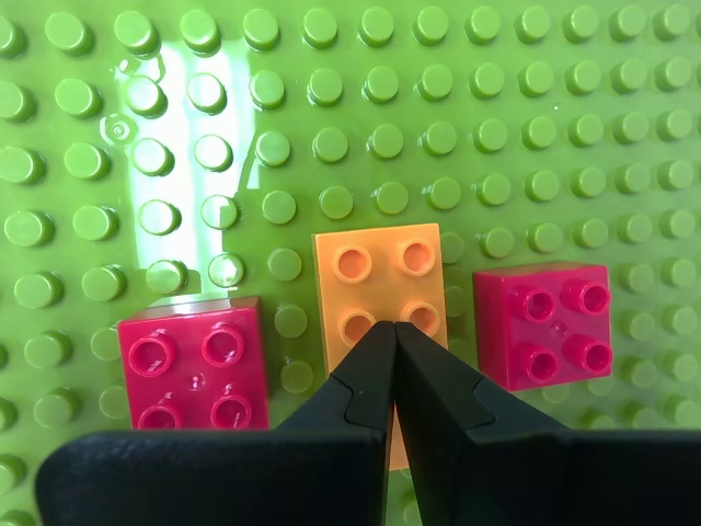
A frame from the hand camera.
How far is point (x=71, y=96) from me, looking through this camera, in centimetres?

10.1 cm.

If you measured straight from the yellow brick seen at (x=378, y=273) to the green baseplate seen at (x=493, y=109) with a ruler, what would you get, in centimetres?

5.7 cm.

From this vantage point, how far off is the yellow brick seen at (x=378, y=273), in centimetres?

10.7 cm.

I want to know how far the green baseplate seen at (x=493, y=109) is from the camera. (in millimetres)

119 mm.

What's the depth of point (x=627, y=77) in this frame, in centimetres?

12.0 cm.

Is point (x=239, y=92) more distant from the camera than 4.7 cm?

Yes.

